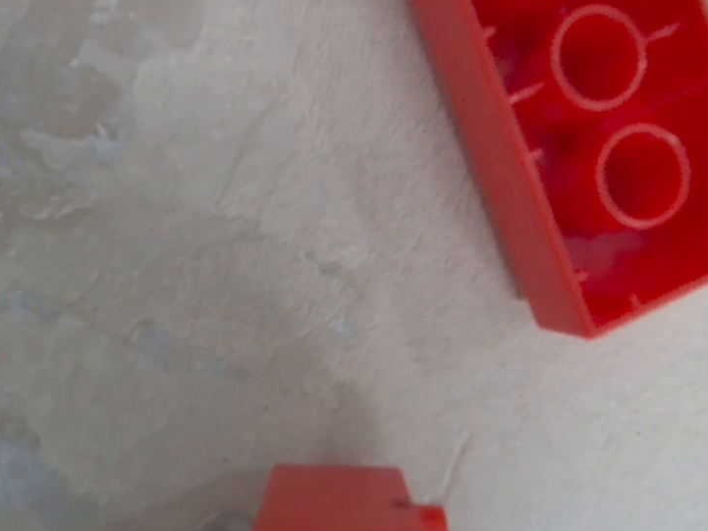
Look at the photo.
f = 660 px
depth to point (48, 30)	0.103 m
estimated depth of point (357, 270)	0.107 m
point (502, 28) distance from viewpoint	0.100 m
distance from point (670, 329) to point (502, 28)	0.055 m
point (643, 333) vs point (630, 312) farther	point (643, 333)
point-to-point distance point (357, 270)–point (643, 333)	0.049 m
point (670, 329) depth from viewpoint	0.111 m
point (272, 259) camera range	0.106 m
